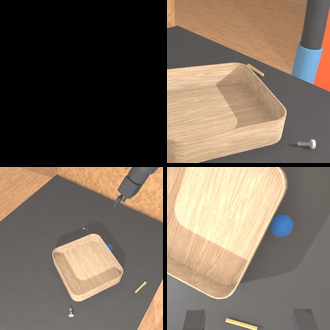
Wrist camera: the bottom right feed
- Are the jaws nearer the ball or the bin?
- It's the ball.
- does the driver bit fall within 30 inches of gripper tips
- Yep
